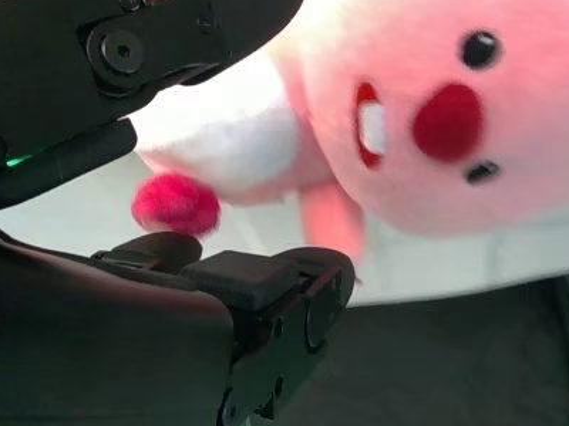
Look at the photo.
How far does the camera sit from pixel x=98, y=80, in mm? Roughly 82 mm.
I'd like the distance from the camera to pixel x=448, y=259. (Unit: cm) Roughly 44.3 cm.
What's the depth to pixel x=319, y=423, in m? Roughly 0.776 m.
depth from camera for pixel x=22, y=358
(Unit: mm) Roughly 60 mm.
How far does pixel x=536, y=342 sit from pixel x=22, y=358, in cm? Roughly 77.5 cm.
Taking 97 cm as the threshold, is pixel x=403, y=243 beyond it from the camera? Nope.
